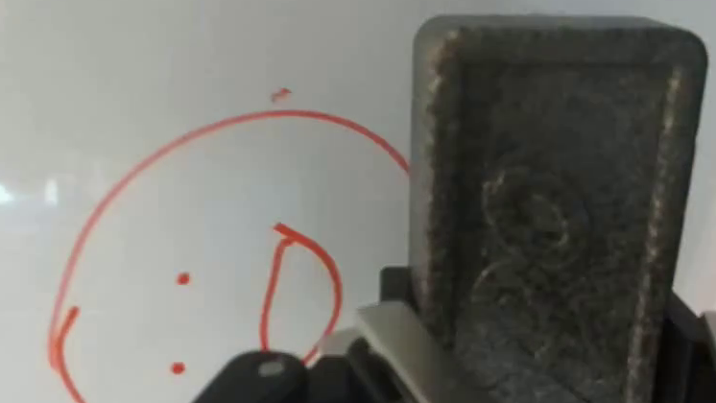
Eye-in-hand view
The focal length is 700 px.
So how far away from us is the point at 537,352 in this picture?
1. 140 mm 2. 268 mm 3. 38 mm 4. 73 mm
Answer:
1
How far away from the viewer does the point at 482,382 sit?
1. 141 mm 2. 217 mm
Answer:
1
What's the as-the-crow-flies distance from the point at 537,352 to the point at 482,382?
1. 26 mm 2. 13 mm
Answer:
2
